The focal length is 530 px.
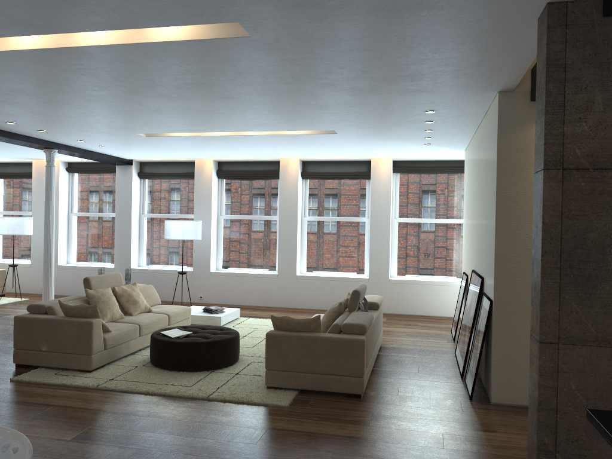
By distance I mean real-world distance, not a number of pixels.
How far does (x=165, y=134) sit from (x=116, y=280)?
234cm

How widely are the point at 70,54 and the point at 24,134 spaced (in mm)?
4774

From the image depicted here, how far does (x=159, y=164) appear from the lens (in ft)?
38.0

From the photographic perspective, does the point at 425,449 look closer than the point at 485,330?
Yes

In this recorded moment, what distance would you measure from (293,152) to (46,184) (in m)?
4.32

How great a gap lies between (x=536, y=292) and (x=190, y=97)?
13.0 feet

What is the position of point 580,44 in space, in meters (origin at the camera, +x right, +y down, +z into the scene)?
(1.57, -1.06, 3.03)

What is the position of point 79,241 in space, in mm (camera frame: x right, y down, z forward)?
(-5163, 279, 12064)

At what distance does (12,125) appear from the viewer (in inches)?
293

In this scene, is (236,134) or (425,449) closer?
(425,449)

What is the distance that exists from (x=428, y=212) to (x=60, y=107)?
687cm

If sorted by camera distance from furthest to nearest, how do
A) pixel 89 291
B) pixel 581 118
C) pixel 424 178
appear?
pixel 424 178 → pixel 89 291 → pixel 581 118

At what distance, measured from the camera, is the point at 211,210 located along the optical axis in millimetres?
11021

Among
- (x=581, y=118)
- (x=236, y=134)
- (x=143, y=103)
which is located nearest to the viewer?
(x=581, y=118)

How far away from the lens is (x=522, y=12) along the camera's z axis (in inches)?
127

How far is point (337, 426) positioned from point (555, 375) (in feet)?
6.48

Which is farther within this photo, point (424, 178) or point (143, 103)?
point (424, 178)

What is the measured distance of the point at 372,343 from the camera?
599cm

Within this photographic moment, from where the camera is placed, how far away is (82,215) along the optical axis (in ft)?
39.5

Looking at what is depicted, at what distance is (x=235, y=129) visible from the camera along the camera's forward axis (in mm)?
7443

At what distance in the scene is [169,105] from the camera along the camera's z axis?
19.6 feet

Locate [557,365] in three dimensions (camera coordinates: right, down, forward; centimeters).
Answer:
(146, 79, 307)

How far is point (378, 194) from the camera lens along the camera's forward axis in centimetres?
1029
